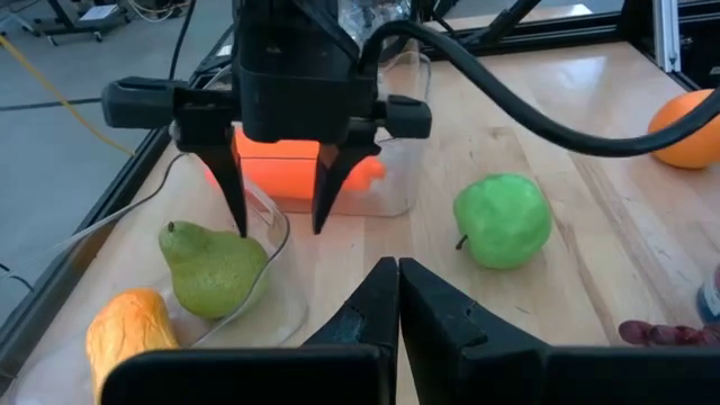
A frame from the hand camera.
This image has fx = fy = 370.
(1) Work out how much farther the spot at x=52, y=226 lies from the camera than the spot at x=441, y=118 does. Reply in plain English.
Solution: In this image, the spot at x=52, y=226 is behind the spot at x=441, y=118 by roughly 1.291 m.
(2) What depth would a depth sensor at the camera report for the spot at x=5, y=168? Reply in plain English.
Solution: The camera is separated from the spot at x=5, y=168 by 2.197 m.
(3) distance from camera to the spot at x=426, y=375? Reply in plain English.
Solution: The camera sees the spot at x=426, y=375 at a depth of 0.075 m.
(4) In the actual world, the spot at x=5, y=168 is how far from the spot at x=338, y=181? Reply in plain English.
Solution: The direct distance between the spot at x=5, y=168 and the spot at x=338, y=181 works out to 2.922 m.
(5) Which of the spot at x=309, y=93 and the spot at x=99, y=137 is at the greater distance from the camera? Reply in plain English.
Solution: Of the spot at x=309, y=93 and the spot at x=99, y=137, the one sitting further away is the spot at x=99, y=137.
